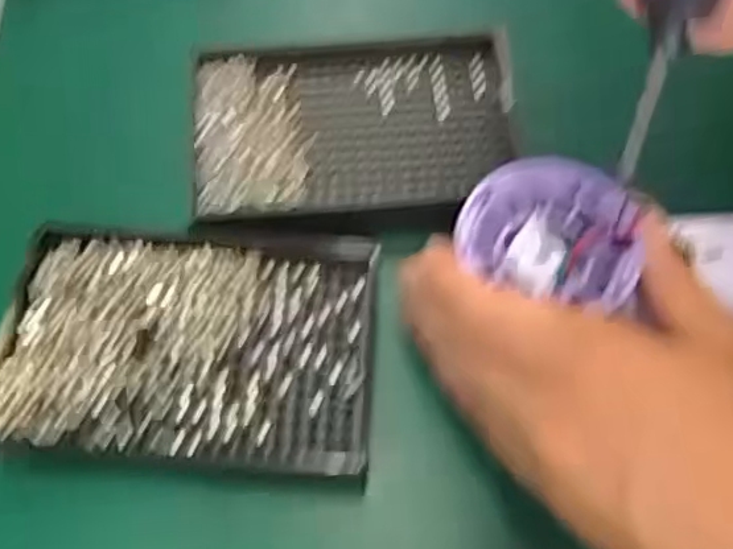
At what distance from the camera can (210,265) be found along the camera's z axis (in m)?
0.327

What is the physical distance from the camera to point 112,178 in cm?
49.4

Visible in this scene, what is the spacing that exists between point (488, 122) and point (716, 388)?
0.168 meters

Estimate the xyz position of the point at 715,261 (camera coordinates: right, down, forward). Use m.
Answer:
(0.126, -0.005, 0.303)

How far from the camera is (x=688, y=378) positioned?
24.2cm

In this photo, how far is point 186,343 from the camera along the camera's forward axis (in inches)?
12.32

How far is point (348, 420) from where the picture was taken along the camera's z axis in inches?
11.87

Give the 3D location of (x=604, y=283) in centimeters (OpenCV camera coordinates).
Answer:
(8.3, 0.3, 29.4)

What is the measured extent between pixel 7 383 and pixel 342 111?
0.178 metres

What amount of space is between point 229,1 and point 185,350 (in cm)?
21.4

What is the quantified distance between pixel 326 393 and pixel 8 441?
11.4cm

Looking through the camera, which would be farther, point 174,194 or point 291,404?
point 174,194

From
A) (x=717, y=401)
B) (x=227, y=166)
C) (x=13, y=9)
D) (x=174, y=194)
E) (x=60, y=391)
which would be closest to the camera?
(x=717, y=401)

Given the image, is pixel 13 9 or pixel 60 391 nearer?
pixel 60 391

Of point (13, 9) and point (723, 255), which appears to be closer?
point (723, 255)

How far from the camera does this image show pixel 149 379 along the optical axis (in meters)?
0.306

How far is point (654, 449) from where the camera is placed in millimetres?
236

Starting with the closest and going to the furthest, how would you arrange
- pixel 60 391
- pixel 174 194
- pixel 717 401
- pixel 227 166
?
pixel 717 401 < pixel 60 391 < pixel 227 166 < pixel 174 194

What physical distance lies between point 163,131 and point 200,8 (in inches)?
3.08

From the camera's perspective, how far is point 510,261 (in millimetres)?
297

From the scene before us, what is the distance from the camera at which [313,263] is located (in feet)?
1.088

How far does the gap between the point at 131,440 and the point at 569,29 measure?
0.318 m

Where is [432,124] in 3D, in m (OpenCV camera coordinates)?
(0.029, -0.066, 0.366)
